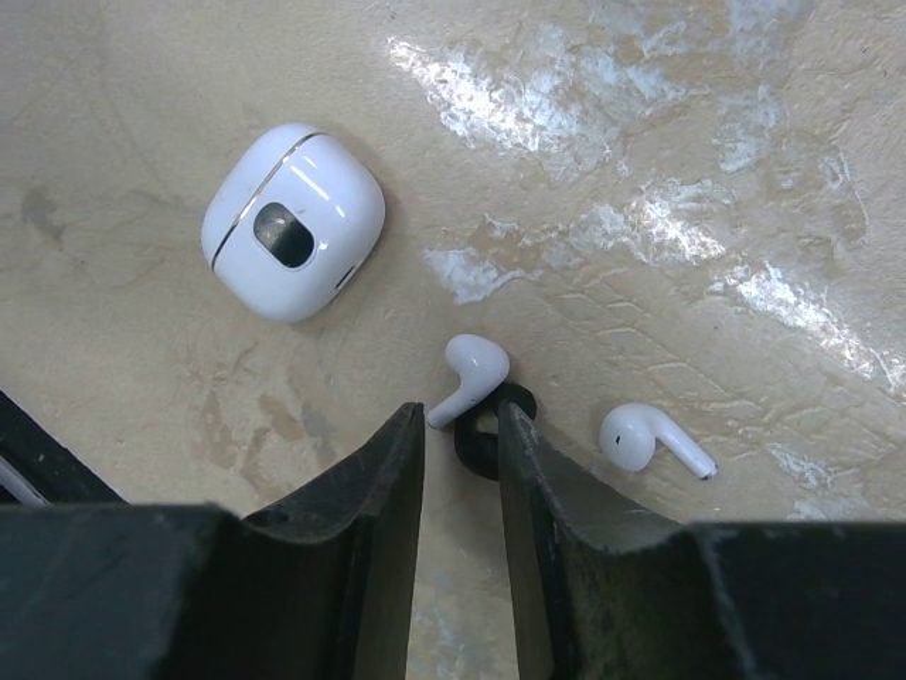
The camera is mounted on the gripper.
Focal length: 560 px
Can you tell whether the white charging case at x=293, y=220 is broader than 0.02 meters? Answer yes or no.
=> yes
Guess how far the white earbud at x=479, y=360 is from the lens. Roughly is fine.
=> 0.16 meters
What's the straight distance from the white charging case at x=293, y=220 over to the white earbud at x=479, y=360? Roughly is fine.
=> 0.06 meters
